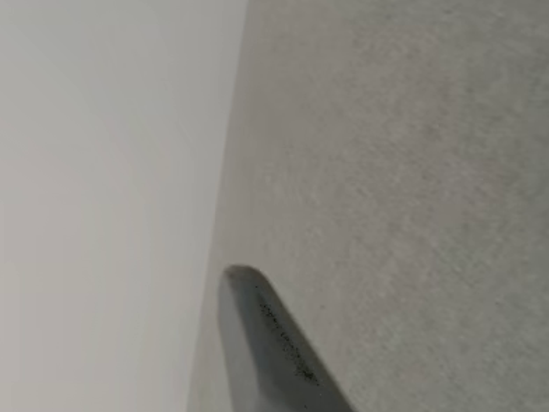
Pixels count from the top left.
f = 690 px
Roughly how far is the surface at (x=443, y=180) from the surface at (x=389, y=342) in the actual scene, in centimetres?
5.9 cm
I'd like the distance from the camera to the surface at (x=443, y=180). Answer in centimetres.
21.1 cm
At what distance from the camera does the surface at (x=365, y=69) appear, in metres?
0.251 m
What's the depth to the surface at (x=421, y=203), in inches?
8.7 in
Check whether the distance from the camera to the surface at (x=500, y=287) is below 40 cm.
yep
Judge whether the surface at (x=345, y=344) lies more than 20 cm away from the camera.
yep
